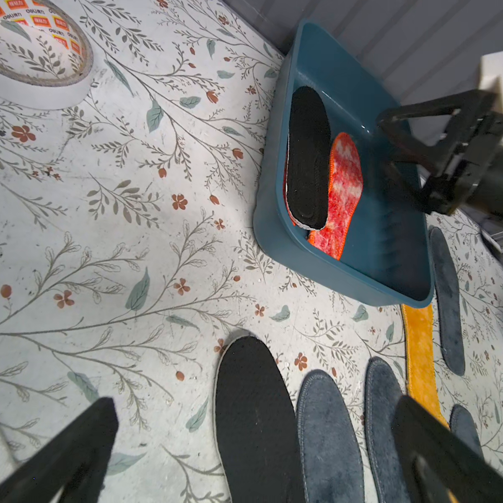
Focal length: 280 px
<question>Is the tape roll neither left of the centre nor in the exact middle of the photo?</question>
<answer>no</answer>
<question>Suppose a fan blew on the red-orange insole @ [327, 239] from the side that faces away from the centre of the picture. Which way would it get pushed, right or left?</question>
<answer>left</answer>
<question>Would a line sliding down from the top of the photo reach the tape roll before the red-orange insole @ [327, 239]?</question>
<answer>yes</answer>
<question>To switch this shot from landscape to portrait, suppose you rotate it a quarter turn to the right, clockwise. Would the red-orange insole @ [327, 239] then sit above or below the tape roll?</question>
<answer>below</answer>
<question>If this photo were rotated 180 degrees, which would then sit nearer the top edge, the tape roll or the black insole @ [310, 133]?</question>
<answer>the black insole</answer>
<question>If someone wrongly assumed the tape roll and the red-orange insole @ [327, 239] were equally far from the camera, would they overestimate or underestimate how big the tape roll is compared with the red-orange insole @ [327, 239]?</question>
<answer>overestimate</answer>
